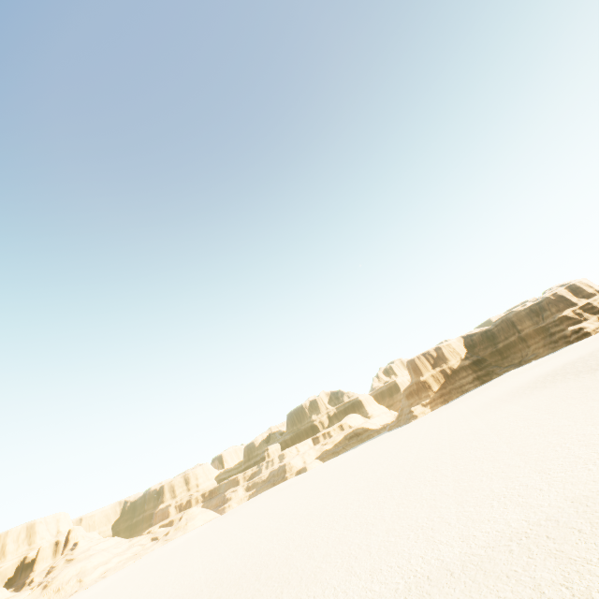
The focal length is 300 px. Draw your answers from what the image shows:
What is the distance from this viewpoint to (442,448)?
90.8 ft

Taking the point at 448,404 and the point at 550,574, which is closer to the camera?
the point at 550,574

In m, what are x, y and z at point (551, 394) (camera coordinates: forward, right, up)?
(27.59, 23.24, -8.75)

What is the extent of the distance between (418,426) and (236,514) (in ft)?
148

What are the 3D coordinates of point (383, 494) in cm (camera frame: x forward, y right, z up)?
(2188, 612, -1425)

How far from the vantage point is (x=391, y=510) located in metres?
17.4

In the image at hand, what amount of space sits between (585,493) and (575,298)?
288ft

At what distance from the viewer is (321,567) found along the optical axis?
14.2 meters

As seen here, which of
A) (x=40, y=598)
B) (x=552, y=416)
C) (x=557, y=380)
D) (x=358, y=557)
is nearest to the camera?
(x=358, y=557)

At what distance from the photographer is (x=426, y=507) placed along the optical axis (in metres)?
15.2

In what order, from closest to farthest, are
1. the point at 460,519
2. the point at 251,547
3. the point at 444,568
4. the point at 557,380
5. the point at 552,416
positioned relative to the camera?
the point at 444,568 < the point at 460,519 < the point at 552,416 < the point at 251,547 < the point at 557,380

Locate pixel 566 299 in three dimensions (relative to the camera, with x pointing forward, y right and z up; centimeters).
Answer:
(7450, 6647, 12)

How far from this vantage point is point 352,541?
51.3 ft

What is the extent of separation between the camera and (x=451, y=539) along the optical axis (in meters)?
10.9

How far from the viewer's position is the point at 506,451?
1773cm

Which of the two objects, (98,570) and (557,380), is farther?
(98,570)

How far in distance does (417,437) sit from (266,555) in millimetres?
30468

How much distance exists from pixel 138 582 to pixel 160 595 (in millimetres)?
20007

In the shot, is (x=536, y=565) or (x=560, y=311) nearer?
(x=536, y=565)

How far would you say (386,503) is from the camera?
19453mm

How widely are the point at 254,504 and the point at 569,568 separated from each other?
7558 cm

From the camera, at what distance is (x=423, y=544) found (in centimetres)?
1162

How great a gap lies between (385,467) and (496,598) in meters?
28.2
